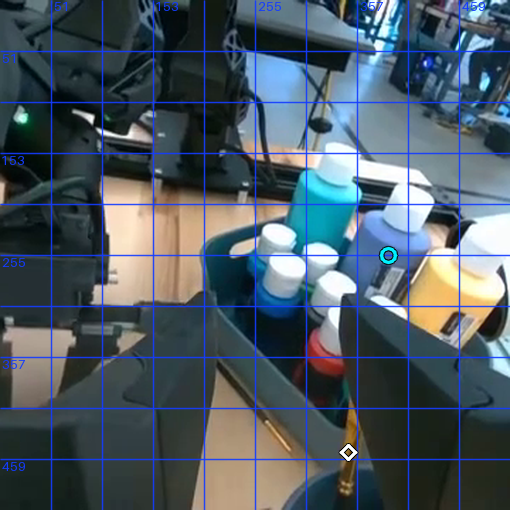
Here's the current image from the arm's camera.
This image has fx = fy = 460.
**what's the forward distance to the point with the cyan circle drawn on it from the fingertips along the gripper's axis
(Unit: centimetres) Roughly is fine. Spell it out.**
Nineteen centimetres.

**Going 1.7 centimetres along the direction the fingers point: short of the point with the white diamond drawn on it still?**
Yes.

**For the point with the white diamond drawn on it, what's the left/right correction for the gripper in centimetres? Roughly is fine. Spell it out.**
Right by three centimetres.

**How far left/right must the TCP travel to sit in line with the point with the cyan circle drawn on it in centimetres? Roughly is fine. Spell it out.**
Right by nine centimetres.

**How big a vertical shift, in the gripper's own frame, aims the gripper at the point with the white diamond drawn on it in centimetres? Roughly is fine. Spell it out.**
Down by seven centimetres.

